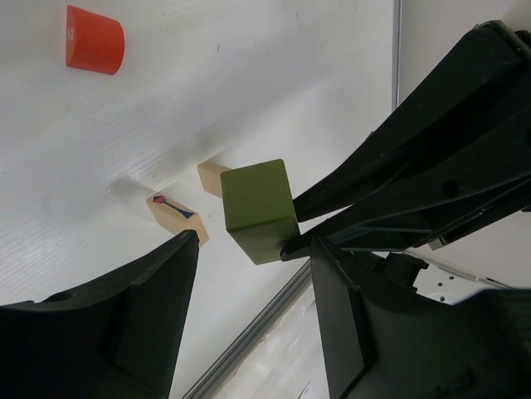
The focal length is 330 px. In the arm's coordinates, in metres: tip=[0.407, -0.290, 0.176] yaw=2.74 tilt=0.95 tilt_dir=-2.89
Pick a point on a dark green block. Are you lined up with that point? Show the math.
Dark green block: pixel (260, 220)
Where the gripper would land if it went straight down: (246, 236)
Error right in the image: about -0.003 m
Error up in the image: about 0.012 m
Image right, in the arm's axes = (cos(yaw), sin(yaw)) = (cos(2.74), sin(2.74)) = (-0.920, 0.391)
Image up, in the arm's axes = (-sin(yaw), cos(yaw)) = (-0.391, -0.920)
Move = error right * image right + error up * image up = -0.003 * (-0.920, 0.391) + 0.012 * (-0.391, -0.920) = (-0.002, -0.012) m
New position = tip + move = (0.407, -0.290) + (-0.002, -0.012) = (0.405, -0.302) m
Distance to move = sqrt((-0.002)^2 + (-0.012)^2) = 0.012 m
Lined up (within 0.02 m)? 0.012 < 0.02, so yes
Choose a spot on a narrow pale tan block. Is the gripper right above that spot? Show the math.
Narrow pale tan block: pixel (174, 216)
Where the gripper would land if it went straight down: (246, 236)
Error right in the image: about 0.031 m (measured parallel to the ground, though from here the point appears left of the landing spot)
Error up in the image: about -0.034 m (measured parallel to the ground, though from here the point appears above the landing spot)
Image right, in the arm's axes = (cos(yaw), sin(yaw)) = (cos(2.74), sin(2.74)) = (-0.920, 0.391)
Image up, in the arm's axes = (-sin(yaw), cos(yaw)) = (-0.391, -0.920)
Move = error right * image right + error up * image up = 0.031 * (-0.920, 0.391) + (-0.034) * (-0.391, -0.920) = (-0.015, 0.043) m
New position = tip + move = (0.407, -0.290) + (-0.015, 0.043) = (0.392, -0.247) m
Distance to move = sqrt((-0.015)^2 + 0.043^2) = 0.046 m
Lined up (within 0.02 m)? 0.046 >= 0.02, so no
